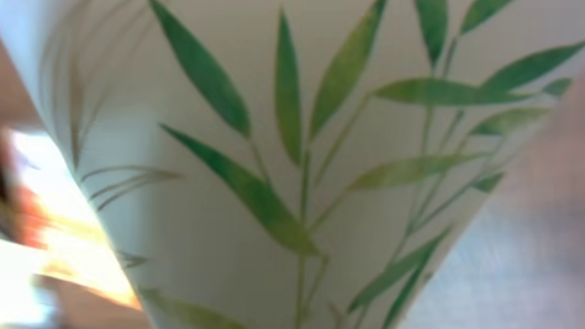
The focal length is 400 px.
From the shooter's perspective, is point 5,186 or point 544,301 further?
point 5,186

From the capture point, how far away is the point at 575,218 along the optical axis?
14.7 cm

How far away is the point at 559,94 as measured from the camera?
0.434 feet

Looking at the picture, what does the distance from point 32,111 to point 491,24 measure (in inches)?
7.04

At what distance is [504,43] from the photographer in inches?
5.11

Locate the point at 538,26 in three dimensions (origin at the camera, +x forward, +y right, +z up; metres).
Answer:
(0.127, 0.074, 0.042)

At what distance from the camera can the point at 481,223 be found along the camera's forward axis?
153mm

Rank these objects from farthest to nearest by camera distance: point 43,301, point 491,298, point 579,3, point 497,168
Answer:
point 43,301
point 491,298
point 497,168
point 579,3

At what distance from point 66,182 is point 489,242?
6.30 inches

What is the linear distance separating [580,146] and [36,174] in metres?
0.189

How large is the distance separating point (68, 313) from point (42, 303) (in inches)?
0.61

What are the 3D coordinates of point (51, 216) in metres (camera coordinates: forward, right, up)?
(0.147, -0.093, -0.020)

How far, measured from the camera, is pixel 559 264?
0.155 metres

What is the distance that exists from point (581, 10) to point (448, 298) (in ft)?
0.368

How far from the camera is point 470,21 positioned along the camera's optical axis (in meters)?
0.127

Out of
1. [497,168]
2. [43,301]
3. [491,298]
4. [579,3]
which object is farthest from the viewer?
[43,301]

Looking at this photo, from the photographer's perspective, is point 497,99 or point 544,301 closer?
point 497,99

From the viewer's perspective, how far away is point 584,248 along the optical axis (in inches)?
5.95

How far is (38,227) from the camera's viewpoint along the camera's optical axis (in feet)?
0.489

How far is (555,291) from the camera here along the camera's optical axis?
16.0 centimetres

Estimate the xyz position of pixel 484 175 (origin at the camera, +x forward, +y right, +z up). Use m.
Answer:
(0.146, 0.067, -0.004)

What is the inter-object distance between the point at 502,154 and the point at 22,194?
0.175 meters

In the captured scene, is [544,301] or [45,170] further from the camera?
[544,301]
